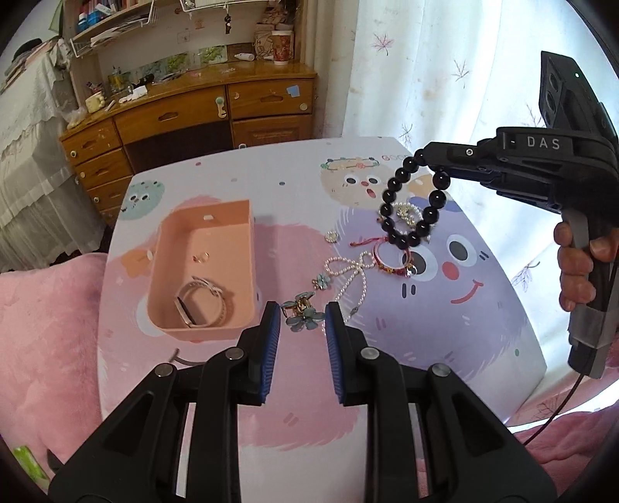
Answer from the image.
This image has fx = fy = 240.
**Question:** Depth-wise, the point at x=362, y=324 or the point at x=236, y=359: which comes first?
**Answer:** The point at x=236, y=359.

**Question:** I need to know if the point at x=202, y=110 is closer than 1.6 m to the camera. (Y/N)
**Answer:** Y.

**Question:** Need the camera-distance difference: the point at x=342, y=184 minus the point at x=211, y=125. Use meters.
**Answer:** -0.399 m.

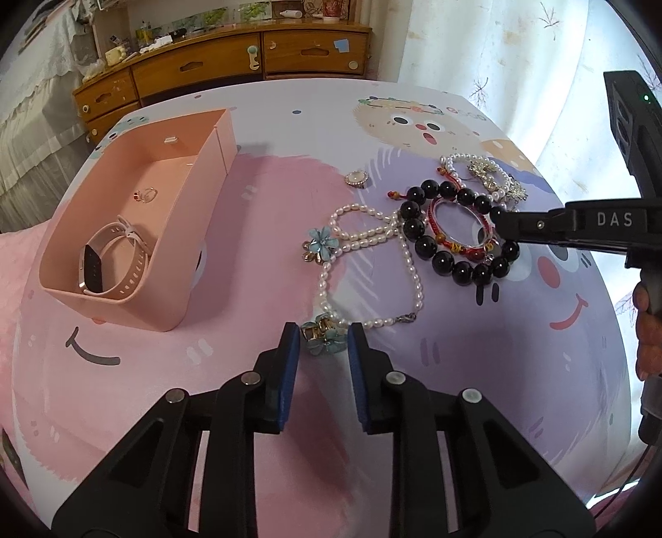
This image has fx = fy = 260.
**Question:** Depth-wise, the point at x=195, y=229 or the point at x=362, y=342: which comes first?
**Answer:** The point at x=362, y=342.

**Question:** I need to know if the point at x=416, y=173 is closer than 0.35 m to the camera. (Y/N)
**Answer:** Y.

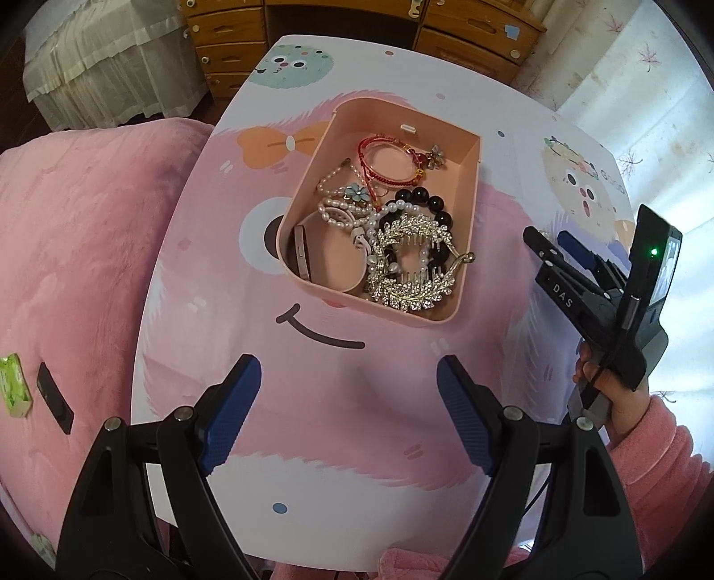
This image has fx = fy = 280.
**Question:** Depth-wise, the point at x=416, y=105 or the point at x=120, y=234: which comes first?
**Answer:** The point at x=416, y=105.

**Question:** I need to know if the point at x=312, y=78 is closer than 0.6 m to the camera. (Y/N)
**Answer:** Y.

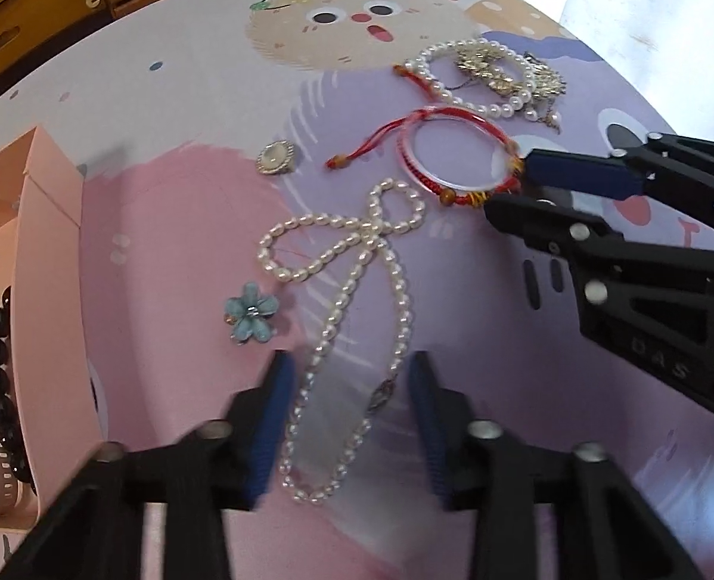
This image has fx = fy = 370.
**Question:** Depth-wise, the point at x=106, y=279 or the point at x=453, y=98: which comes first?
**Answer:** The point at x=106, y=279.

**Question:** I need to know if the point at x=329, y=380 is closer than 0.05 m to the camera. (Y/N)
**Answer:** N.

